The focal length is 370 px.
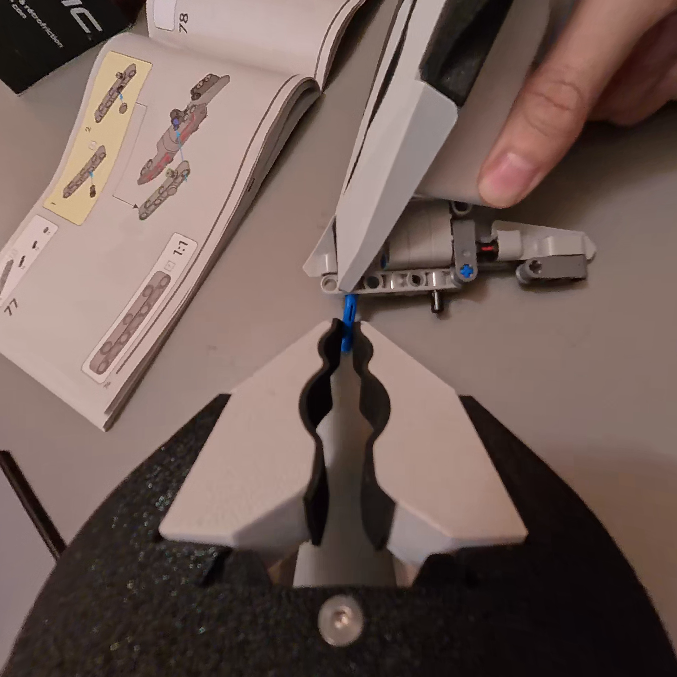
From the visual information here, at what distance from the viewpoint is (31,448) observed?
17.5 cm

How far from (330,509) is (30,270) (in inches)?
8.10

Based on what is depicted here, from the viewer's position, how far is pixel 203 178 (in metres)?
0.19

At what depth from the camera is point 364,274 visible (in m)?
0.14

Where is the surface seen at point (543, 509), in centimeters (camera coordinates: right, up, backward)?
(3.8, -3.2, -6.6)

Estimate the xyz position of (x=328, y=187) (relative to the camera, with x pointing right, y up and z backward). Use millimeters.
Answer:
(-4, 70, -182)

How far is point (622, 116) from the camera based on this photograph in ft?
0.47

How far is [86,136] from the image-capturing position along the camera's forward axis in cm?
22.2

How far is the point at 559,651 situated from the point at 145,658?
0.05 metres

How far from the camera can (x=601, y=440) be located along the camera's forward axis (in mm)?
123

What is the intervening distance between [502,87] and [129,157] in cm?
18.7

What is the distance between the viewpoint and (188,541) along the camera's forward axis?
0.06 metres

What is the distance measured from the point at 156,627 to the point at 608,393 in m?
0.14

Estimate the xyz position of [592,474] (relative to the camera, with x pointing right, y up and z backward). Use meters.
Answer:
(0.085, -0.046, -0.120)

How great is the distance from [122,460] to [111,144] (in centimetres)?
16.9

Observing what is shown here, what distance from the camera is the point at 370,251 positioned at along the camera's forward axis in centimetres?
12.7

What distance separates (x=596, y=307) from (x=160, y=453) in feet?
0.49

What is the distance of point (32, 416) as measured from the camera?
18.0 centimetres
